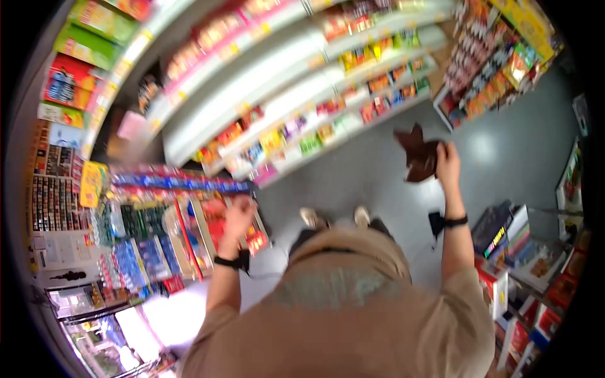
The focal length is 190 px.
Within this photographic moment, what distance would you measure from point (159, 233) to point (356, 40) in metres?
2.212

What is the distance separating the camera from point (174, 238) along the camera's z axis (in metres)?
0.847

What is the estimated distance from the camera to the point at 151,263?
52.46 inches

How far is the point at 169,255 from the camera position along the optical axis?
1.554 m

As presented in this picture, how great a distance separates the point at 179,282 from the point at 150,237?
0.635 metres

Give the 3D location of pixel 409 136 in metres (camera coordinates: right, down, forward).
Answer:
(0.389, -0.156, 0.606)

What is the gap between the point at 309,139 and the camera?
1.260m

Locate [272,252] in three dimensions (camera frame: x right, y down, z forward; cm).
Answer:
(-23.5, 60.0, 152.1)

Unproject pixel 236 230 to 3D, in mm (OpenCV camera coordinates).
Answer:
(-163, 129, 465)

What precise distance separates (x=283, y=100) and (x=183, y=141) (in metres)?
0.465

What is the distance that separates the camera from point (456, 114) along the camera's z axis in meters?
1.018

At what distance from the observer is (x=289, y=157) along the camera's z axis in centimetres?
139.6

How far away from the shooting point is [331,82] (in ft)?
2.549

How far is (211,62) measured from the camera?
1.231 feet

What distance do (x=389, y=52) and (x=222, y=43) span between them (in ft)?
2.413

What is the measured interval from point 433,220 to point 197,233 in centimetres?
97.0

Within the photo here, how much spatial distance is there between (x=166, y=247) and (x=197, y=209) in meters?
1.260

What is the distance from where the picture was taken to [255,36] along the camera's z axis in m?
0.353
